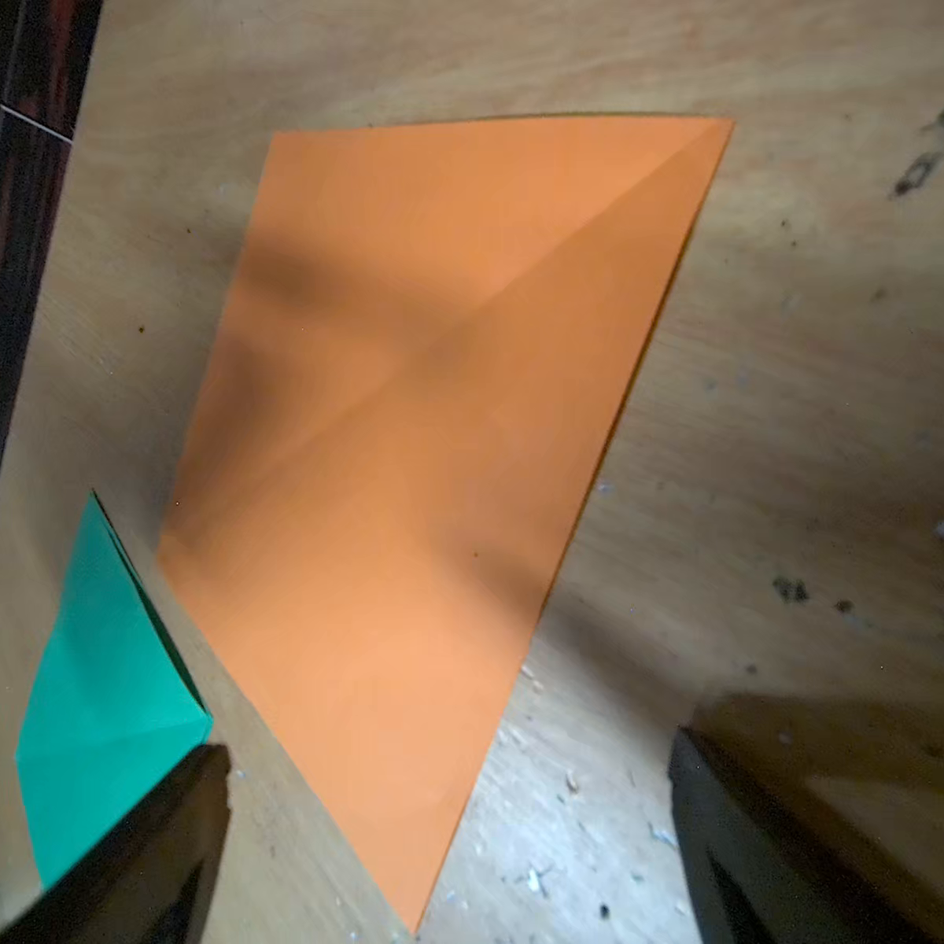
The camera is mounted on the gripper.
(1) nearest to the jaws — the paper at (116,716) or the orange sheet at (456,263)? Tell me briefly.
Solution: The nearer one: the orange sheet.
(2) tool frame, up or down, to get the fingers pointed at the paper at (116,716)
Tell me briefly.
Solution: Move down.
